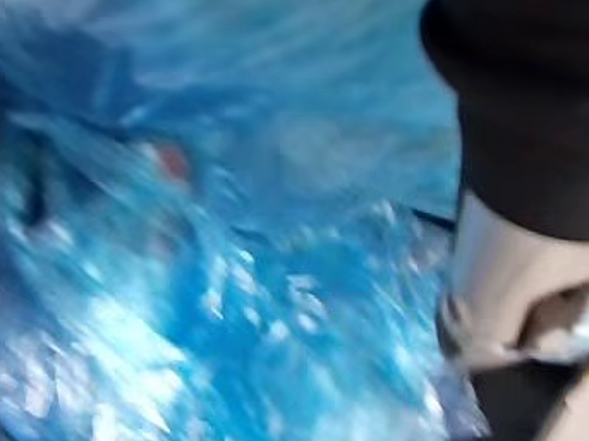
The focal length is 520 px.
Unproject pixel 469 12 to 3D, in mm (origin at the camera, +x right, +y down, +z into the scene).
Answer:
(21, -25, 58)

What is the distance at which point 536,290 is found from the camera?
7.8 cm

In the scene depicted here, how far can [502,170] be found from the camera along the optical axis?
0.065 m

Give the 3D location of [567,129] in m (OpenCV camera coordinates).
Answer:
(0.031, -0.010, 0.056)

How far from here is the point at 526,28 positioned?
0.172 feet

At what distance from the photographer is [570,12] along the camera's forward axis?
0.159 feet

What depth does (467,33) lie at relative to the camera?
0.060m

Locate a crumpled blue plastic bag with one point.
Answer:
(215, 311)

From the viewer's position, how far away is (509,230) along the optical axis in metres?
0.072

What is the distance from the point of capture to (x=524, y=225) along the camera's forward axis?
0.228 feet

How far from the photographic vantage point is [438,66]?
65 mm
